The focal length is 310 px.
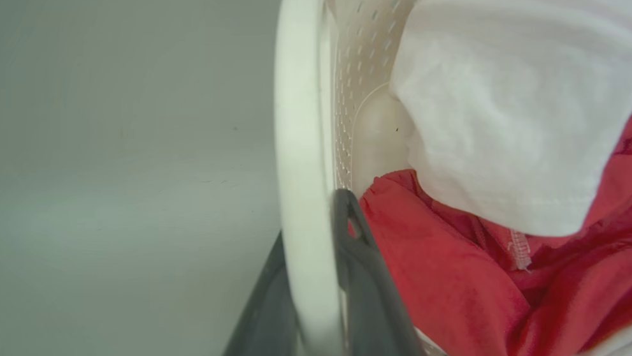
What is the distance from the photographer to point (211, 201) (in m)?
0.361

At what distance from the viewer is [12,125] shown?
35.7 cm

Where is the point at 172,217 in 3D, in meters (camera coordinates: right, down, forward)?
(-0.163, 0.045, 0.355)

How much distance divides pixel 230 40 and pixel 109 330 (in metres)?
0.364

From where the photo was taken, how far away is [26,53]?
14.65 inches

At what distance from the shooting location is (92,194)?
352mm

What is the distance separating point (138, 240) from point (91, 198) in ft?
0.240

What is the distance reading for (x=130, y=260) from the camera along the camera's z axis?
34.2 centimetres

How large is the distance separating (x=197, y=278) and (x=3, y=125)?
11.46 inches

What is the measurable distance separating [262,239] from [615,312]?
298 millimetres

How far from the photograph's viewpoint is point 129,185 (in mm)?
357

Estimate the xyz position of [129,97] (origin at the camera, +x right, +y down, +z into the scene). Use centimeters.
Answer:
(-22.2, -9.6, 37.4)

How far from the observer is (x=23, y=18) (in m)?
0.379

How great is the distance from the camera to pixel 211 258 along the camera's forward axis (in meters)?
0.350
